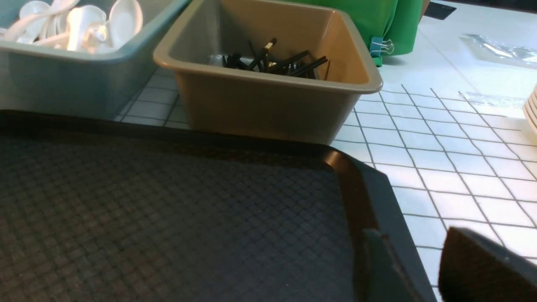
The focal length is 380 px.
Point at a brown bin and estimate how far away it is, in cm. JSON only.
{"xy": [243, 103], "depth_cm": 39.4}
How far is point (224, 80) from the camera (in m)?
0.367
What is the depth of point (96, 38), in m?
0.433
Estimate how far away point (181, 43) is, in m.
0.429
